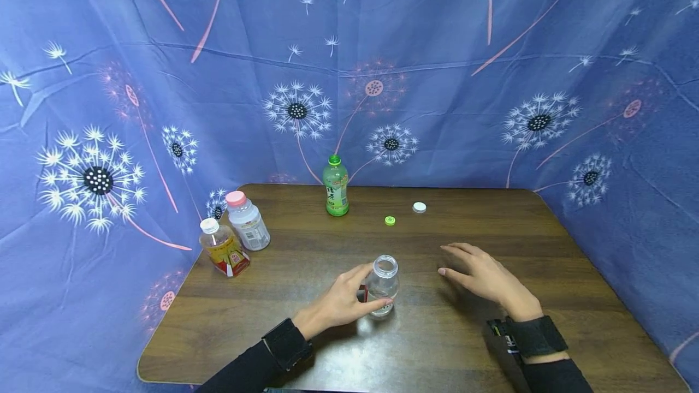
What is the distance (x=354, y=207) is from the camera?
791mm

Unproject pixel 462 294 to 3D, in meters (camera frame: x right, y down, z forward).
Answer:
(0.257, 0.240, 0.568)

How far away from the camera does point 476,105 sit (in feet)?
2.003

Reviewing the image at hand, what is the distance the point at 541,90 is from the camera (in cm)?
58.6

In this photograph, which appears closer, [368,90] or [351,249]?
[368,90]

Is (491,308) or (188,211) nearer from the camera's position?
(491,308)

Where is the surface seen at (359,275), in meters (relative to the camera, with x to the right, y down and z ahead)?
(0.020, 0.151, 0.448)

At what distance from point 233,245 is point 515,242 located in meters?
0.704

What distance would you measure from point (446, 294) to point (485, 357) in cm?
13.5

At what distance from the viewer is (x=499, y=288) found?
1.392 feet

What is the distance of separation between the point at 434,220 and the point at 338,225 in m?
0.277

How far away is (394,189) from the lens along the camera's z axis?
840mm

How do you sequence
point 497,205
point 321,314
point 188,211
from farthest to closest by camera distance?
1. point 497,205
2. point 188,211
3. point 321,314

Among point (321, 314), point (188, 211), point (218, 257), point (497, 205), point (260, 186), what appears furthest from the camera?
point (260, 186)

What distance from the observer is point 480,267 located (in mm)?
457

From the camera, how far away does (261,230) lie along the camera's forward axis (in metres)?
0.614

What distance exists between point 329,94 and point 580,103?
0.601m

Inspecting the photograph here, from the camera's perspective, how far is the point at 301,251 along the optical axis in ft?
2.116

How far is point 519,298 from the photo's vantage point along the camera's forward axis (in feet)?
1.343

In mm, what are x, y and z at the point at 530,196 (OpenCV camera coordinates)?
(581, -5, 808)

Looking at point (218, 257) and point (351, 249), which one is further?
point (351, 249)

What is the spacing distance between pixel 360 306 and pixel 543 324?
0.276m

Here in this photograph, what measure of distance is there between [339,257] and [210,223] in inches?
11.90
